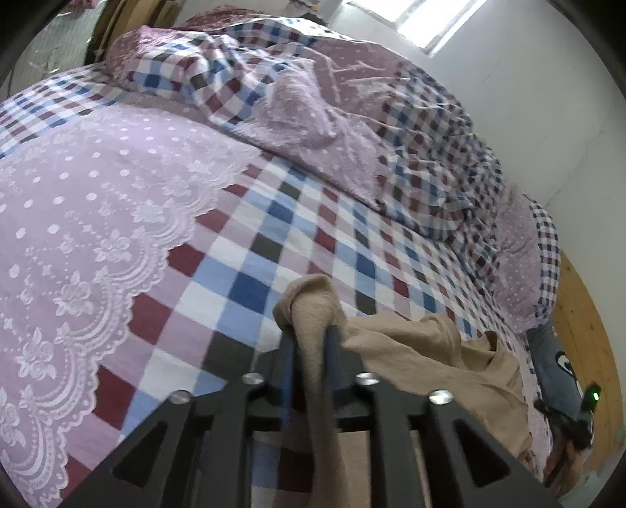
How far away does the tan garment at pixel (430, 347) sit from the point where this was shot?
=> 194 mm
Determine whether the checked bedsheet at pixel (273, 226) is located at a distance greater than 80 mm from the camera. (Y/N)
=> Y
How far does the camera sit from the point at (349, 249)?
=> 246 mm
How far is the point at (156, 92) located from the checked bedsheet at pixel (273, 226)?
=> 293 mm
The point at (379, 206) is how far from the camera?
=> 355 mm
what depth is the point at (437, 122) at
=> 456 mm
